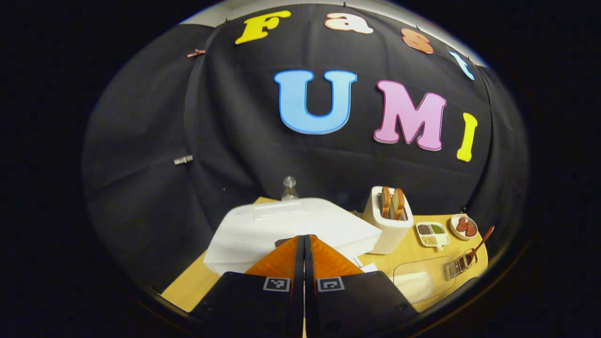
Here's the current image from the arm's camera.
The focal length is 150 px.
Distance of the spot at pixel [396, 203] from the lens?
Options: 61.8 centimetres | 109.9 centimetres | 195.4 centimetres | 34.8 centimetres
Answer:
34.8 centimetres
Distance of the spot at pixel [408, 215] from the lens?
Options: 19.8 centimetres | 31.8 centimetres
Answer:
31.8 centimetres
Distance of the spot at pixel [386, 100] from the lens?
Options: 24.2 centimetres | 44.8 centimetres | 7.0 centimetres | 13.0 centimetres
Answer:
44.8 centimetres
